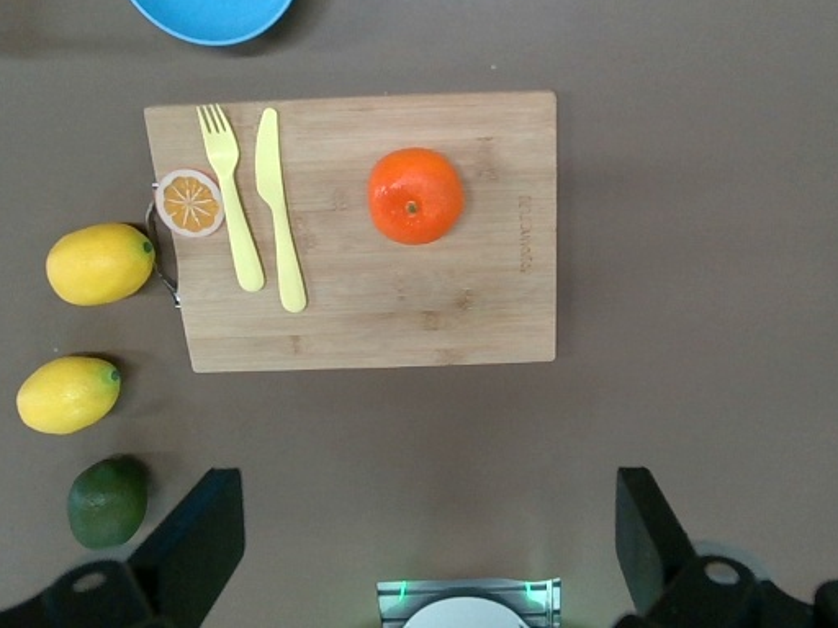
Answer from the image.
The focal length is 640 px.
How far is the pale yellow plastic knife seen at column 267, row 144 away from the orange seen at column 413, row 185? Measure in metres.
0.133 metres
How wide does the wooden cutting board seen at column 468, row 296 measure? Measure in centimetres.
32.2 centimetres
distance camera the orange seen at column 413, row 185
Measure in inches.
18.5 inches
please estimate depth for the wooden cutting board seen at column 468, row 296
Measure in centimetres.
55.4 centimetres
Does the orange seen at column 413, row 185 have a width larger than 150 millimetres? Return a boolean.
False
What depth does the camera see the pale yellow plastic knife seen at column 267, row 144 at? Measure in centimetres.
51.0 centimetres
